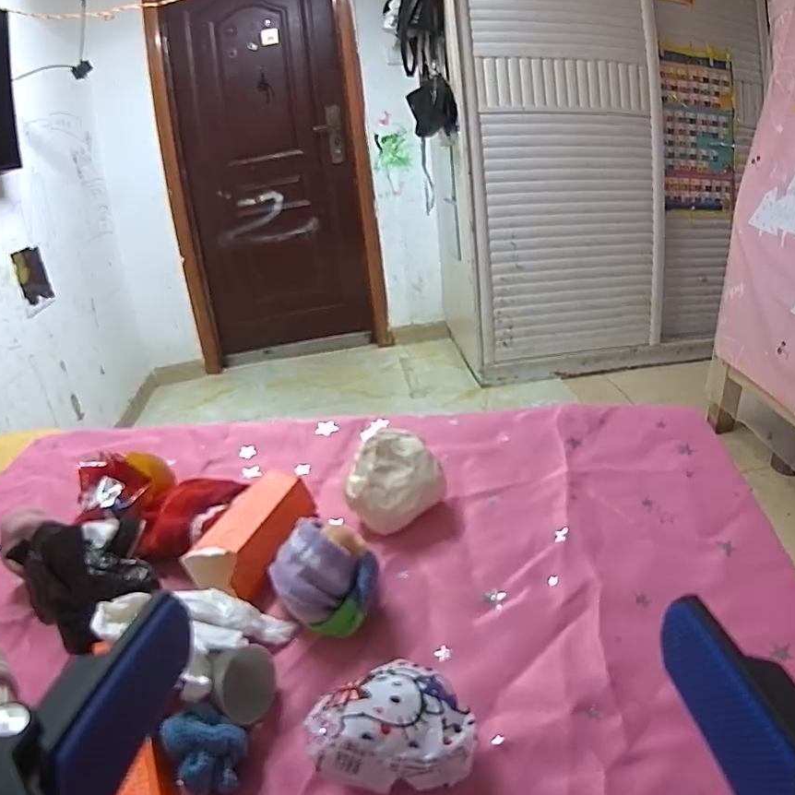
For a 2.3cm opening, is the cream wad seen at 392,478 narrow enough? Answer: No.
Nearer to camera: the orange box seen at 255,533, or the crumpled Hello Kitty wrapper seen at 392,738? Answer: Closer: the crumpled Hello Kitty wrapper
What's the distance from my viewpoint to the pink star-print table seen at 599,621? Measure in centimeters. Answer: That's 24.0cm.
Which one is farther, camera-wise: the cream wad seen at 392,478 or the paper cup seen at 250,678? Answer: The more distant is the cream wad.
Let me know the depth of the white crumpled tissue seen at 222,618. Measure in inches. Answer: The depth is 8.9in.
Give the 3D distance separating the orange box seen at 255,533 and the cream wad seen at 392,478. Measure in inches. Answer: It comes to 3.1in.
